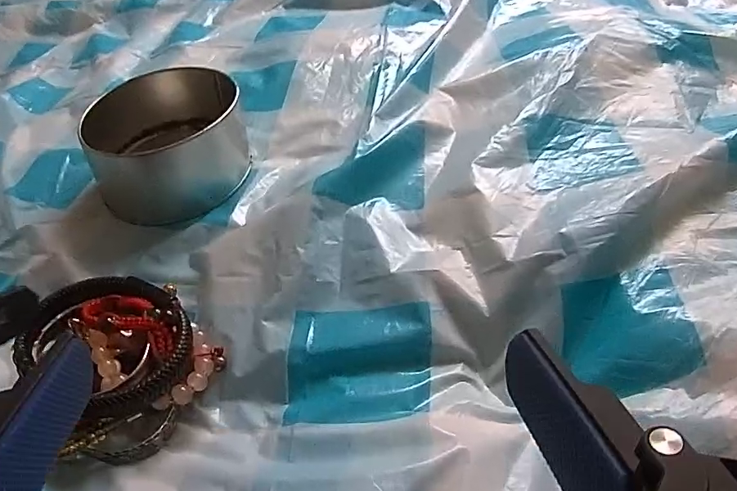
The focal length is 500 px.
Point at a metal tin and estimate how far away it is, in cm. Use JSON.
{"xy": [178, 113], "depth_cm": 33.6}
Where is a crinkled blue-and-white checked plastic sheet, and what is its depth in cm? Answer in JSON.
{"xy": [673, 164], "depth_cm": 19.0}
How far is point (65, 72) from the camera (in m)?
0.47
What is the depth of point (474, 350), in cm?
18.0
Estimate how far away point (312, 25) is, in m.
0.43
